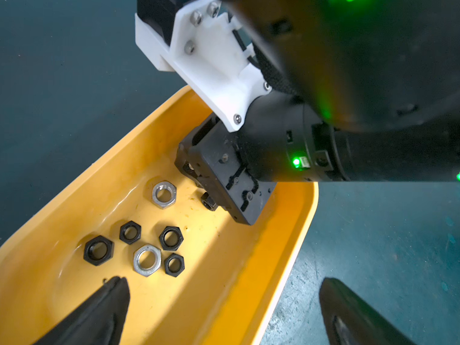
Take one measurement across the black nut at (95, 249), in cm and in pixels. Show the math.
Actual size ≈ 2.4 cm
Opposite edges: (85, 244), (111, 257)
Apparent size = √((111 - 85)² + (257 - 244)²) = 29 px
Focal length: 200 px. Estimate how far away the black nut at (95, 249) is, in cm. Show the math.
Distance from the camera = focal length × actual size / apparent size = 200 × 2.4 / 29 = 16.6 cm
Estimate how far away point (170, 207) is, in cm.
21.2
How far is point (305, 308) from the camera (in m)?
0.23
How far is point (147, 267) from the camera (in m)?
0.19
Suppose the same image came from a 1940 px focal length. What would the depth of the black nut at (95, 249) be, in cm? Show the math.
Distance from the camera = focal length × actual size / apparent size = 1940 × 2.4 / 29 = 160.6 cm
